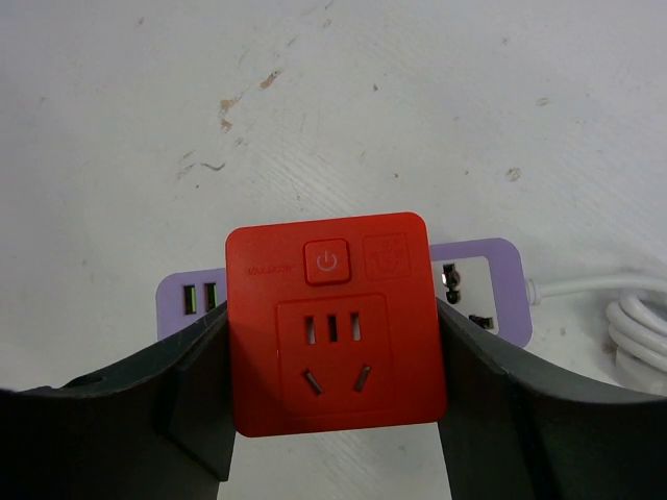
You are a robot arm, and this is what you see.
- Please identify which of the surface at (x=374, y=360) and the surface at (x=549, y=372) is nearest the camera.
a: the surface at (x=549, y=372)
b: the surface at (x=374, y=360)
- a
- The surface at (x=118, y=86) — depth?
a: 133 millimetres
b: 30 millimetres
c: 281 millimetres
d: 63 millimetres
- c
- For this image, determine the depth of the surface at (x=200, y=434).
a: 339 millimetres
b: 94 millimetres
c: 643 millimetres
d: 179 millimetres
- b
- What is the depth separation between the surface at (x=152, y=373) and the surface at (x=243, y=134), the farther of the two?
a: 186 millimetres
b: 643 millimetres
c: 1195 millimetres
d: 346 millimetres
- a
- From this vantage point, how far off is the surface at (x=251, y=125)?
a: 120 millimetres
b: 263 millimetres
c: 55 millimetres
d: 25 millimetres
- b
